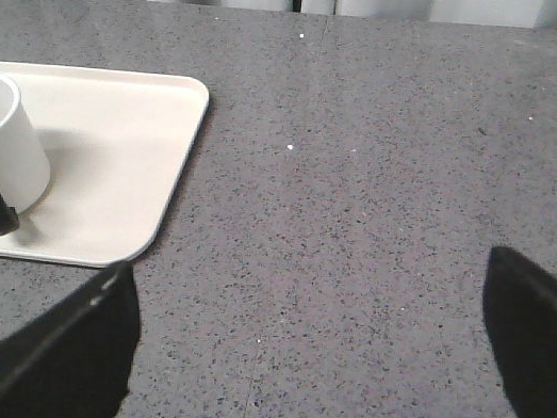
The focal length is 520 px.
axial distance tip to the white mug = 25.9 cm
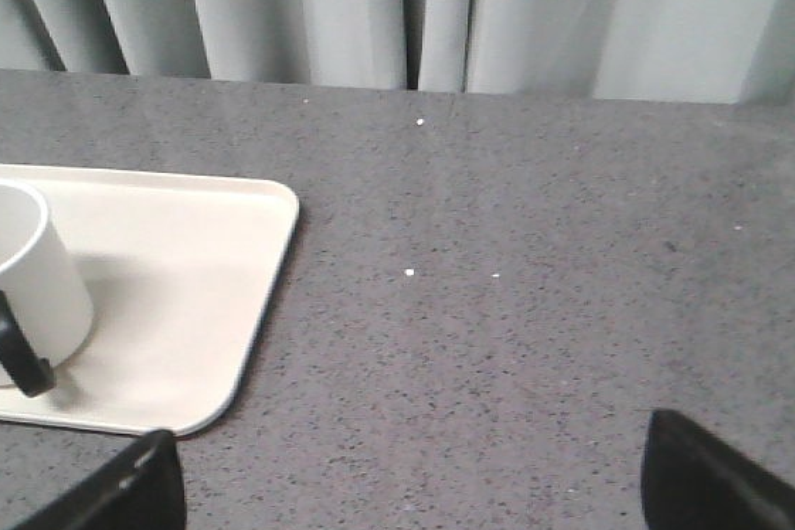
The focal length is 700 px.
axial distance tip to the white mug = 25.5 cm
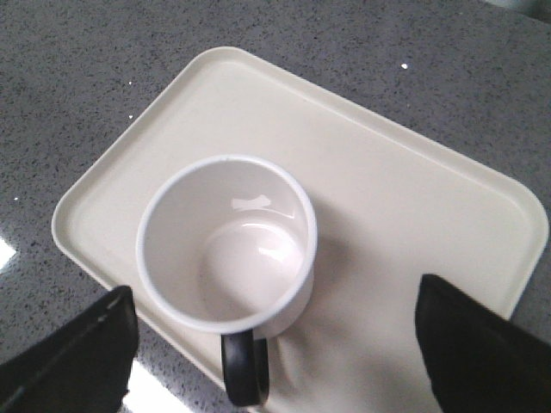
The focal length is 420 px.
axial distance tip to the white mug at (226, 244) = 17.8 cm
